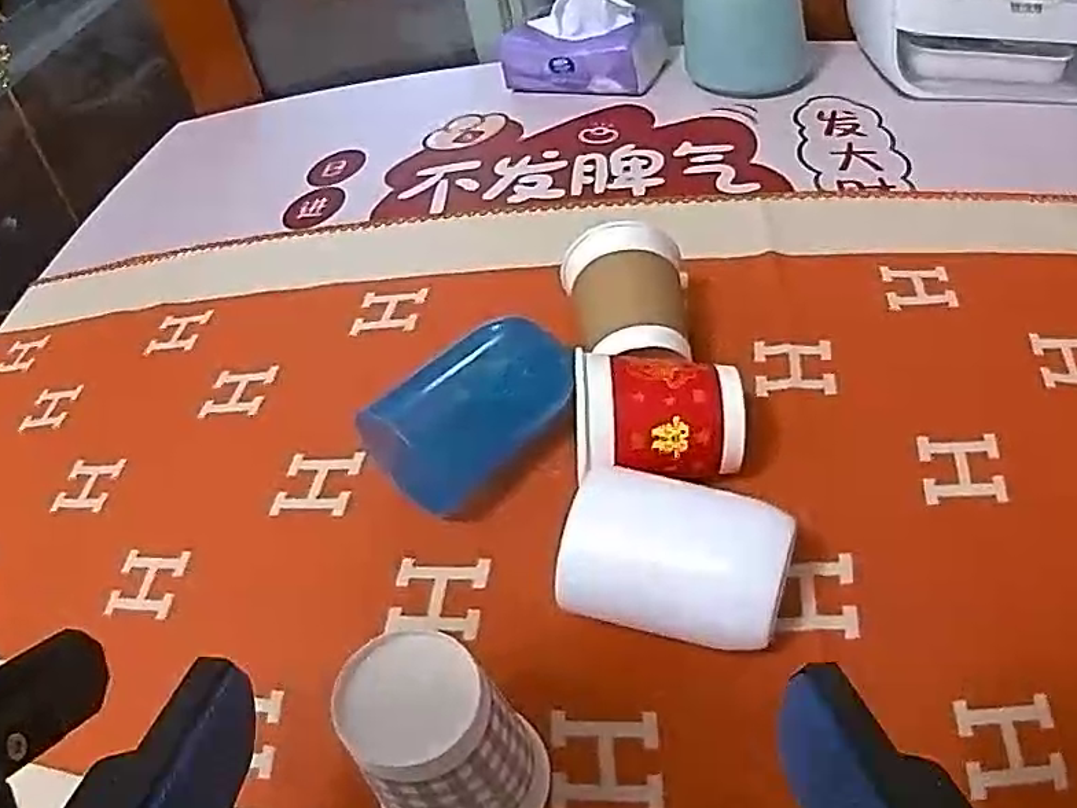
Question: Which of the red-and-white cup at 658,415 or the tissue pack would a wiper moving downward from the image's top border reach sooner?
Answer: The tissue pack.

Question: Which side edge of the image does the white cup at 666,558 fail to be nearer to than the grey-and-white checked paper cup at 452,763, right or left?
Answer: Left.

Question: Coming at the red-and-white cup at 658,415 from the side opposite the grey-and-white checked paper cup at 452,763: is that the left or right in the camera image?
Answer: Right.

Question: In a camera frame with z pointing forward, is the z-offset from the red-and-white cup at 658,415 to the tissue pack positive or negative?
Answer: Positive.

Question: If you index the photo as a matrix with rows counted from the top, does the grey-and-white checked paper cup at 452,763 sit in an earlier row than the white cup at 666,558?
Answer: No.

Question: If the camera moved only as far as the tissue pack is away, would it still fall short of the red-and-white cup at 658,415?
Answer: No.

